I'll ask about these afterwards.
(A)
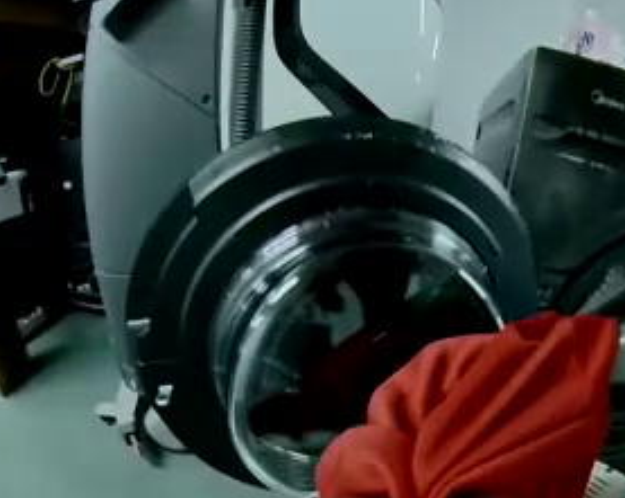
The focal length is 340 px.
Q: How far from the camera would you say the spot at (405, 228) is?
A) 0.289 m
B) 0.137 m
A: A
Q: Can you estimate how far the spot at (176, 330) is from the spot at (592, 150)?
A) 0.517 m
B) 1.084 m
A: A
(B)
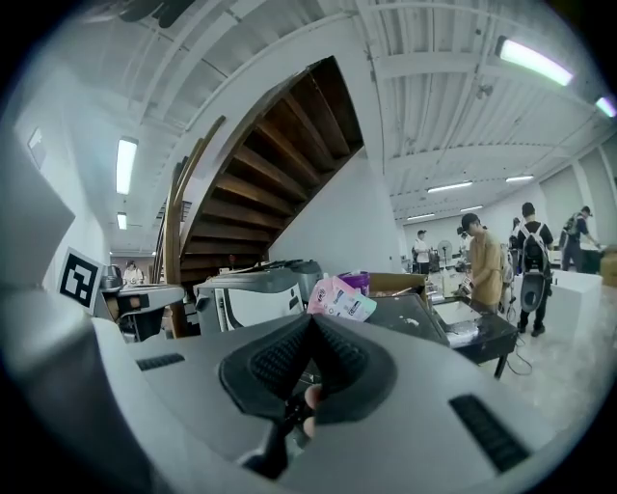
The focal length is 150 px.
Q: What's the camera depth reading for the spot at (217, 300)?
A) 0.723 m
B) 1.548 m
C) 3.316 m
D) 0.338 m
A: A
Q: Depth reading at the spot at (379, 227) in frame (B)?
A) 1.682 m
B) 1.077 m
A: A
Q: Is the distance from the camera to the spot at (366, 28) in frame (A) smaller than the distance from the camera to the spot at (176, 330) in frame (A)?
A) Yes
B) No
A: B
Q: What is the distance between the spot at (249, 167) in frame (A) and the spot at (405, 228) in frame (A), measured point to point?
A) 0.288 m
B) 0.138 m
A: B
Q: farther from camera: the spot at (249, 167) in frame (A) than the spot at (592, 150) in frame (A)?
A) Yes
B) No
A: B
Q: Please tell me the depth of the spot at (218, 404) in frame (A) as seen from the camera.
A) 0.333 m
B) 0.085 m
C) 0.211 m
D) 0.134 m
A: A
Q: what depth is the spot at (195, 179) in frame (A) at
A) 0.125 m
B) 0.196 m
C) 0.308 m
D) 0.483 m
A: C
